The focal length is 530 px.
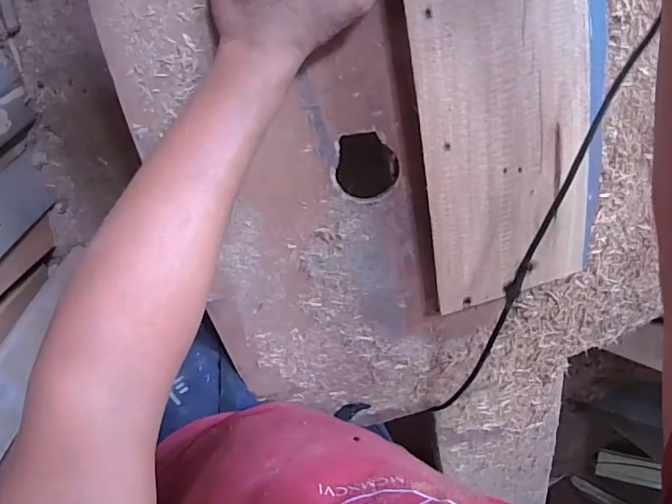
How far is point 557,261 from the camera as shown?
1.715ft

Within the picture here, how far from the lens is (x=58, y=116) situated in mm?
1015

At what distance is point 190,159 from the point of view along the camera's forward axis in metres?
0.311

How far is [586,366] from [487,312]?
922mm

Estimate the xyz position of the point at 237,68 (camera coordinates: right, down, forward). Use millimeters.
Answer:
(-67, -119, 331)

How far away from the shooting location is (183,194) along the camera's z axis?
300 mm

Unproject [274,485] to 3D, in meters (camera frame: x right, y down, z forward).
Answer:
(-0.039, 0.142, 0.298)

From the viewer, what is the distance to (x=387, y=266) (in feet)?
1.702

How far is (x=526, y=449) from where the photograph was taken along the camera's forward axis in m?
0.780

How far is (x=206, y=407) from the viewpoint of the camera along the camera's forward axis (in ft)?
1.766

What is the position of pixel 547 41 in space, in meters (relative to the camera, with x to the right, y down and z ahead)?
(0.175, -0.172, 0.388)

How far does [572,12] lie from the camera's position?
0.377 metres

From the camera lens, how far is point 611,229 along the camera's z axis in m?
0.537
